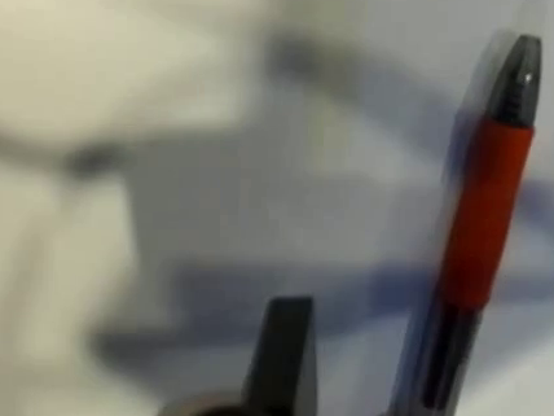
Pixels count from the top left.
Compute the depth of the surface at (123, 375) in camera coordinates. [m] ~0.198 m
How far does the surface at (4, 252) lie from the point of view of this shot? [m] ~0.185 m
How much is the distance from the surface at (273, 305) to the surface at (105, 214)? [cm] ~4.7 cm
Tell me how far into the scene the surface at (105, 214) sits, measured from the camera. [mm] ~183 mm
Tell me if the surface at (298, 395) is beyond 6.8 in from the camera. no
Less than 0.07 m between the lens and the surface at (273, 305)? no
